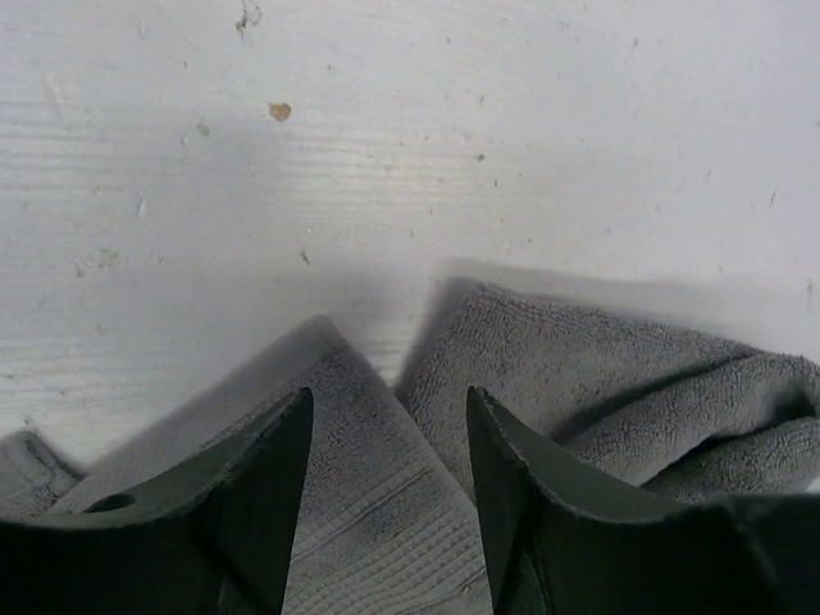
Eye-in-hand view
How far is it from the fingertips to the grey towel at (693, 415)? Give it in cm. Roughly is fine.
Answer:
12 cm
